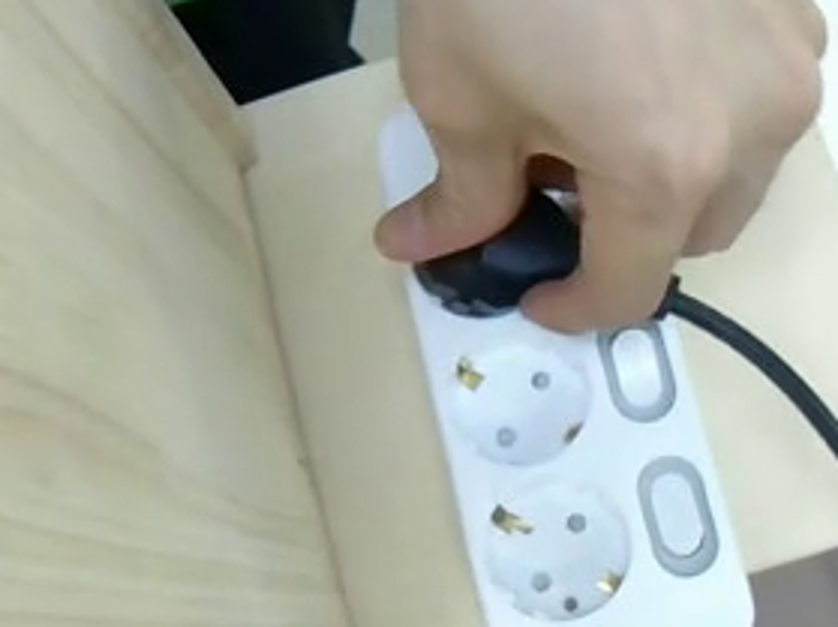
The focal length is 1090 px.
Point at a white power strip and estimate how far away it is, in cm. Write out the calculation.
Pixel: (608, 574)
Edges: (456, 496), (704, 434)
Apparent size = √((704 − 456)² + (496 − 434)²) = 256 px
True size ≈ 6.8 cm
Depth = focal length × true size / apparent size = 1090 × 6.8 / 256 = 29.0 cm
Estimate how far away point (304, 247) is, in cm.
35.0
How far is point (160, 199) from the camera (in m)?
0.248
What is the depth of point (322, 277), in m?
0.348
